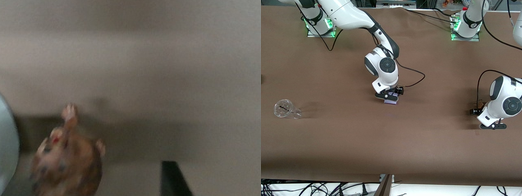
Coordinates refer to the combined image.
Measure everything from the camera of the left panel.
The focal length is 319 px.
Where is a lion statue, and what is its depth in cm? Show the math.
Position in the image: (67, 179)
Edges: (31, 171), (100, 181)
Span in the image = sqrt((100 - 31)^2 + (181 - 171)^2) = 70 px
True span: about 3.3 cm
Depth = focal length * true span / span in the image = 319 * 3.3 / 70 = 15.0 cm
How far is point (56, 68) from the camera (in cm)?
20.2
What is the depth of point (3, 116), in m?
0.20
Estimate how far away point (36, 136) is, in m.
0.22
